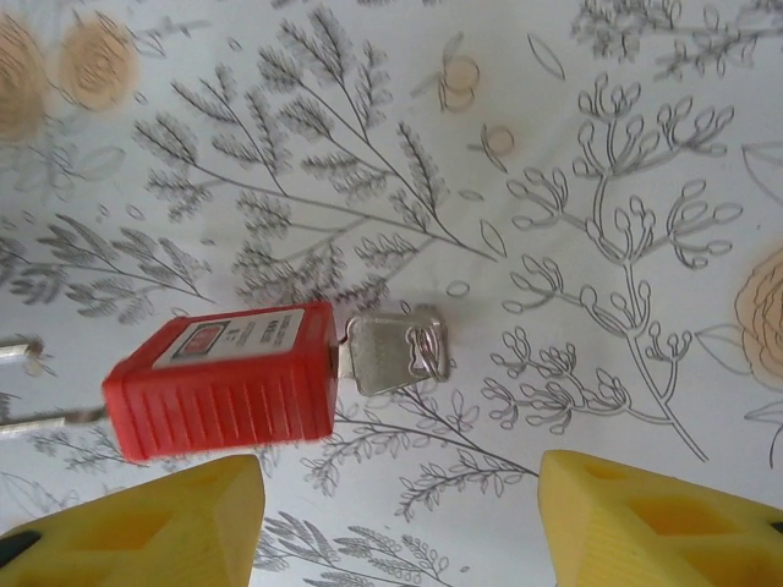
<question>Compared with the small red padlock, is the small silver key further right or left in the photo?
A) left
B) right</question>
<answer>B) right</answer>
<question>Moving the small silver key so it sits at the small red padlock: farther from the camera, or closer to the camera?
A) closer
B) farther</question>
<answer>A) closer</answer>
